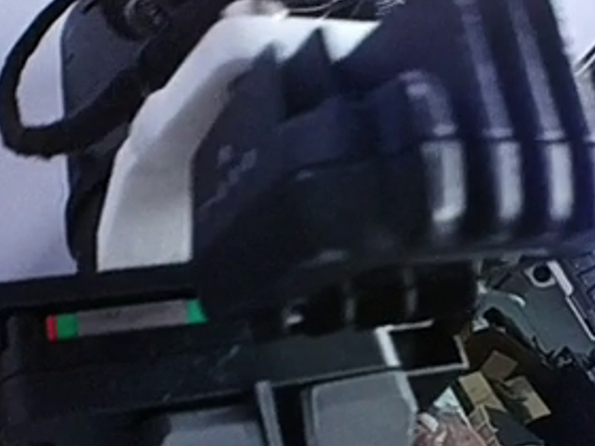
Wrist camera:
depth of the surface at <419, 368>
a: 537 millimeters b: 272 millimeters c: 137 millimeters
c
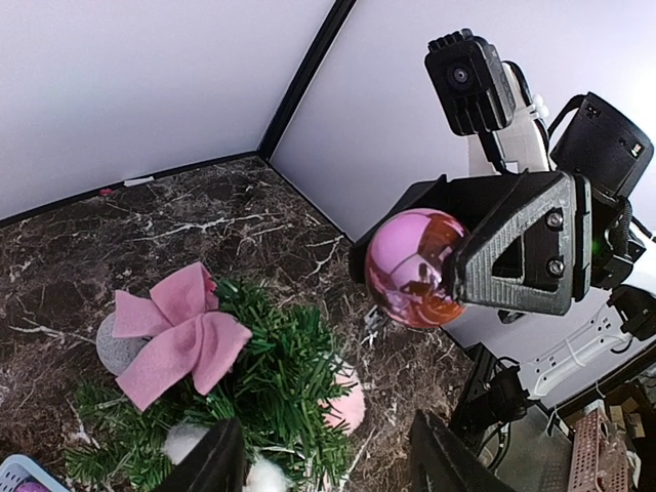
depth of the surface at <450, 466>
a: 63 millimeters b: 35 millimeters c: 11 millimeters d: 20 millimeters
a
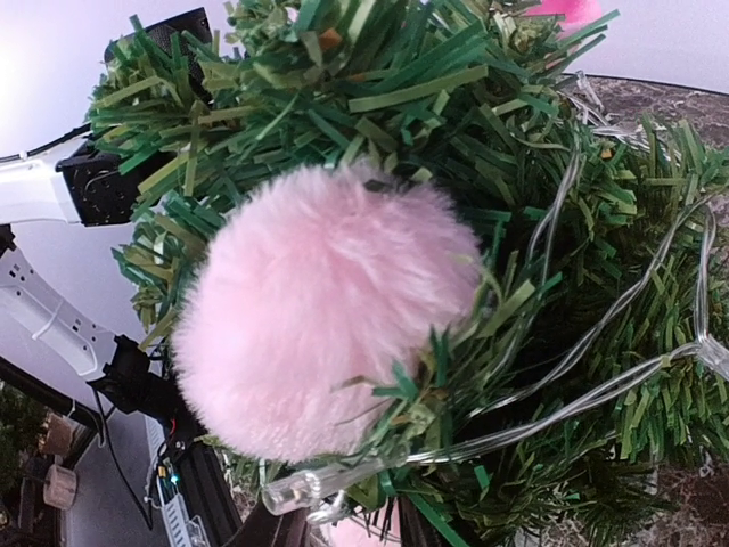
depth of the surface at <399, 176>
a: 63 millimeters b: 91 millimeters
a
